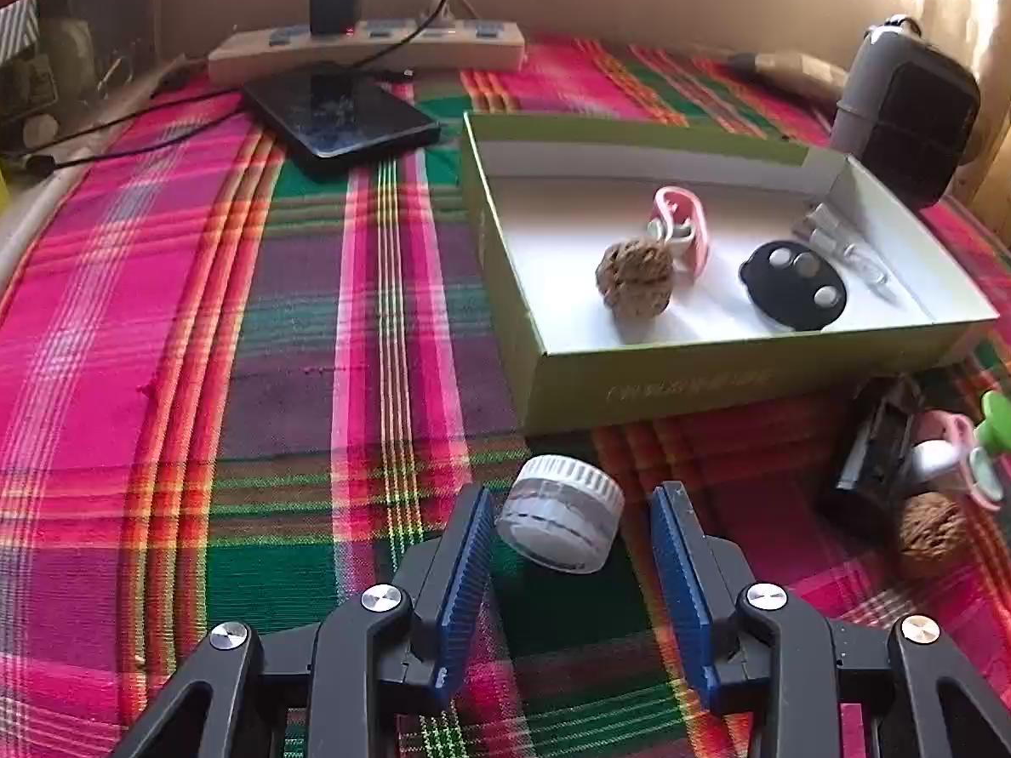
[INFO] closest to lens, the plaid-covered bench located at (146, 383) or the phone: The plaid-covered bench
[INFO] the power strip vs the small white jar farther: The power strip
[INFO] the open green-walled box distance from lens: 15.6 cm
[INFO] viewer distance to the pink clip: 22.5 cm
